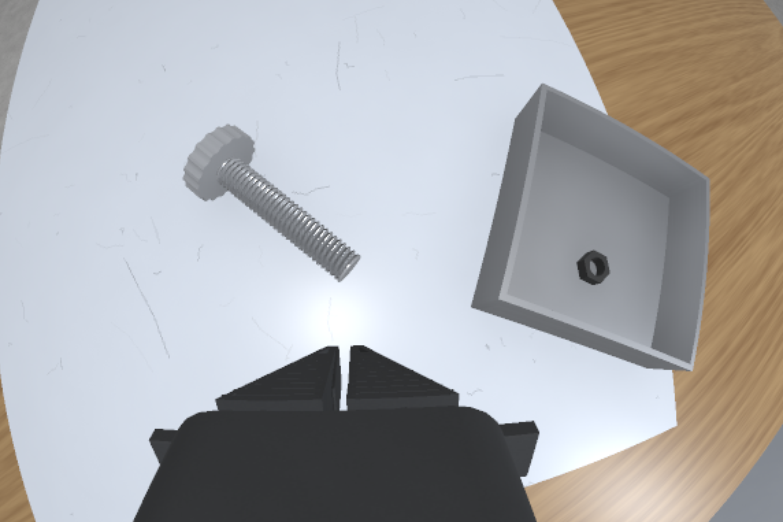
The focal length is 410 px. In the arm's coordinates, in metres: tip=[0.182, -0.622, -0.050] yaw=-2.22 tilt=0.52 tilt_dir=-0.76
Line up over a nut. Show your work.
Nut: at (598, 263)
Where the gripper would land: (346, 359)
Offset right in the picture ≈ 0.140 m
Offset up in the picture ≈ 0.046 m
Picture right, in the arm's axes = (cos(yaw), sin(yaw)) = (cos(-2.22), sin(-2.22)) = (-0.605, -0.797)
Picture up, in the arm's axes = (-sin(yaw), cos(yaw)) = (0.797, -0.605)
Move = offset right × picture right + offset up × picture up = 0.140 × (-0.605, -0.797) + 0.046 × (0.797, -0.605) = (-0.048, -0.139) m
New position = tip + move = (0.182, -0.622) + (-0.048, -0.139) = (0.134, -0.761) m
Length of the move = √((-0.048)² + (-0.139)²) = 0.147 m
Already lined up (within 0.02 m)? 0.147 ≥ 0.02, so no
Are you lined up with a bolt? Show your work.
Bolt: at (260, 196)
Where the gripper would land: (346, 359)
Offset right in the picture ≈ -0.036 m
Offset up in the picture ≈ 0.074 m
Picture right, in the arm's axes = (cos(yaw), sin(yaw)) = (cos(-2.22), sin(-2.22)) = (-0.605, -0.797)
Picture up, in the arm's axes = (-sin(yaw), cos(yaw)) = (0.797, -0.605)
Move = offset right × picture right + offset up × picture up = -0.036 × (-0.605, -0.797) + 0.074 × (0.797, -0.605) = (0.081, -0.016) m
New position = tip + move = (0.182, -0.622) + (0.081, -0.016) = (0.263, -0.638) m
Length of the move = √(0.081² + (-0.016)²) = 0.083 m
Lined up (within 0.02 m)? 0.083 ≥ 0.02, so no
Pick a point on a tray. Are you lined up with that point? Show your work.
Tray: at (607, 214)
Where the gripper would land: (346, 359)
Offset right in the picture ≈ 0.154 m
Offset up in the picture ≈ 0.077 m
Picture right, in the arm's axes = (cos(yaw), sin(yaw)) = (cos(-2.22), sin(-2.22)) = (-0.605, -0.797)
Picture up, in the arm's axes = (-sin(yaw), cos(yaw)) = (0.797, -0.605)
Move = offset right × picture right + offset up × picture up = 0.154 × (-0.605, -0.797) + 0.077 × (0.797, -0.605) = (-0.032, -0.169) m
New position = tip + move = (0.182, -0.622) + (-0.032, -0.169) = (0.150, -0.791) m
Length of the move = √((-0.032)² + (-0.169)²) = 0.172 m
Lined up (within 0.02 m)? 0.172 ≥ 0.02, so no
